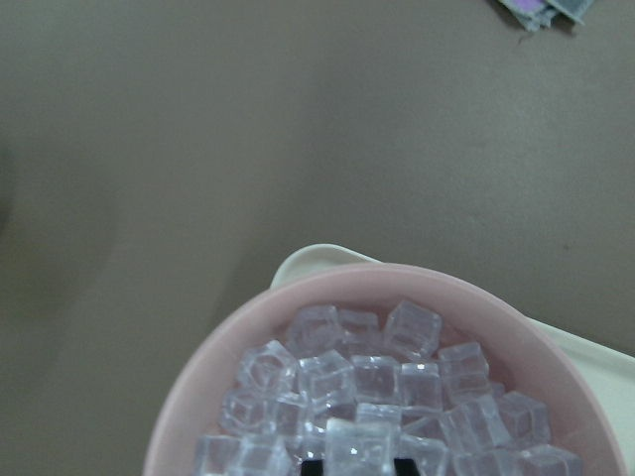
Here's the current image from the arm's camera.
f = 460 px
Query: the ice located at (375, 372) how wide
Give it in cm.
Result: ~2.2 cm
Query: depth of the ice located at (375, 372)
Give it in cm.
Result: ~23.9 cm
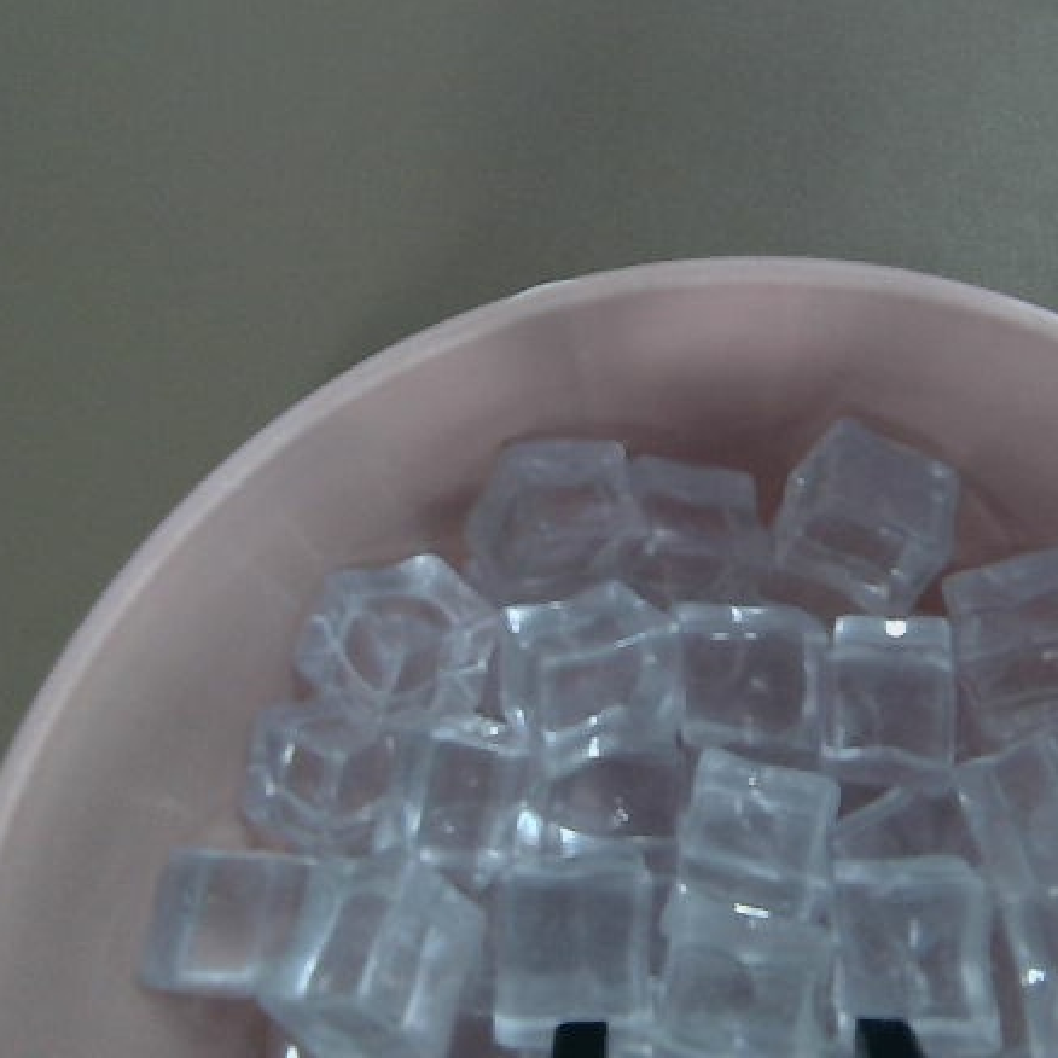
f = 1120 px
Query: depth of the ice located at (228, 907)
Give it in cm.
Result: ~16.9 cm
